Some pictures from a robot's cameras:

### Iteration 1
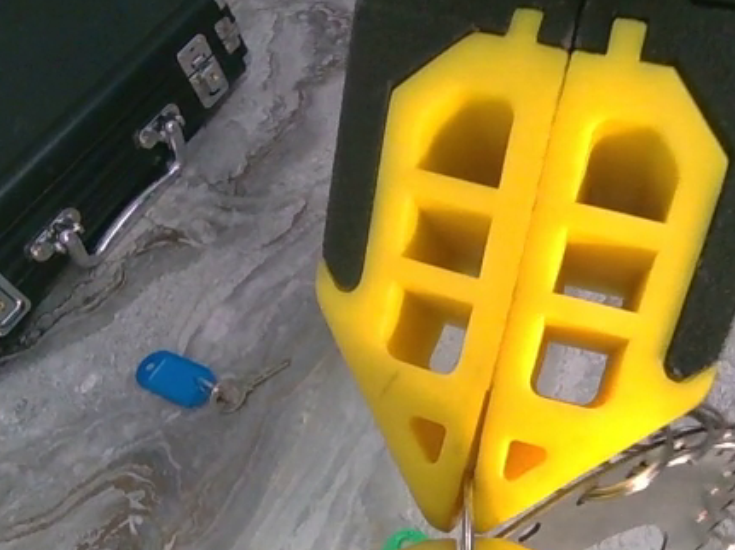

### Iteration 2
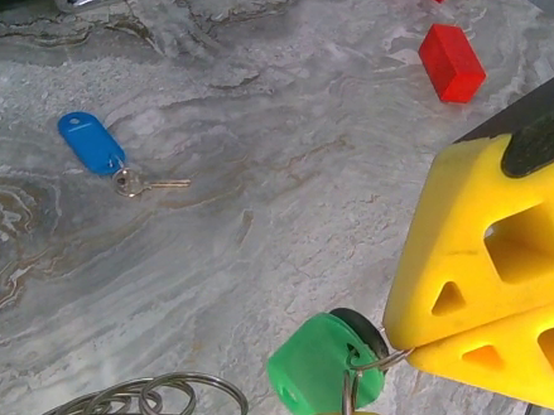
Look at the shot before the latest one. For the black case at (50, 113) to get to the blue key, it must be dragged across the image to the right.

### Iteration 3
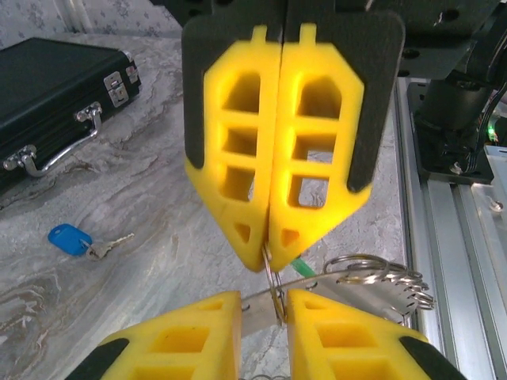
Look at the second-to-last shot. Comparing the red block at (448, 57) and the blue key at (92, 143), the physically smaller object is the blue key.
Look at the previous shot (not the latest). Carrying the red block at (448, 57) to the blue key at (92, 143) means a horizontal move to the left in the frame.
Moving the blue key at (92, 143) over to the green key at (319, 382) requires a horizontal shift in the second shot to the right.
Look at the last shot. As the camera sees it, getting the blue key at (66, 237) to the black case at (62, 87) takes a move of 2.0 inches to the left, 6.3 inches up and 2.8 inches forward.
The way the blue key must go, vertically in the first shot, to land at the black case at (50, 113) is up.
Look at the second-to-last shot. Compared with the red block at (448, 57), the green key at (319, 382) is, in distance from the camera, closer.
